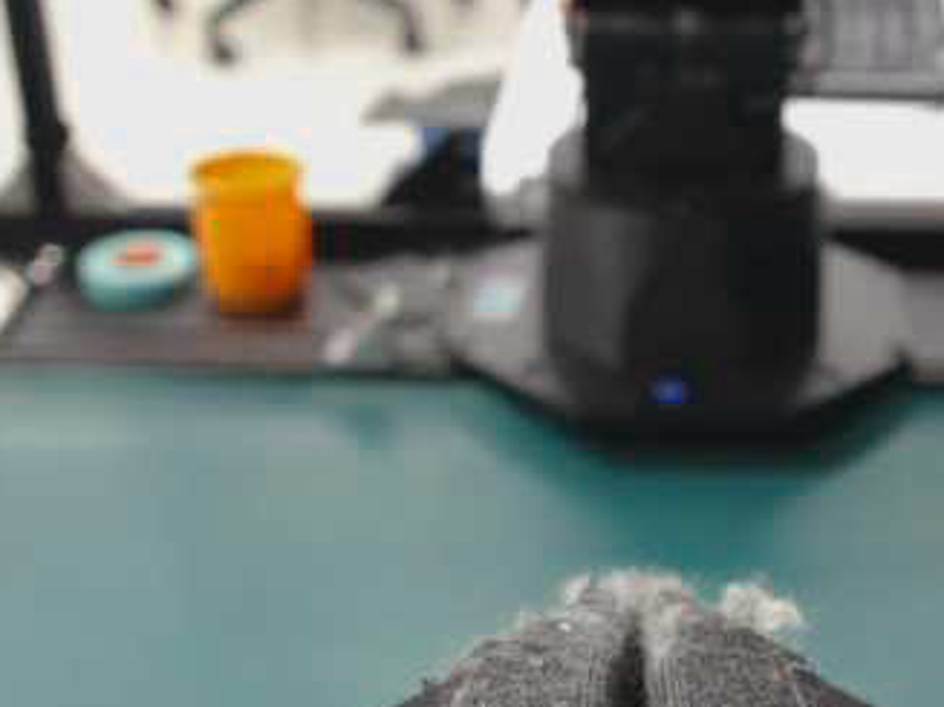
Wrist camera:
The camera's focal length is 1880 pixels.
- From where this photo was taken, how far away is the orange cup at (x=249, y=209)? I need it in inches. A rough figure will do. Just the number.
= 34
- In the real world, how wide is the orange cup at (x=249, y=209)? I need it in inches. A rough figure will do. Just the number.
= 2
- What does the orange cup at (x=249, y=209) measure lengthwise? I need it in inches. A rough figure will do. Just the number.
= 3
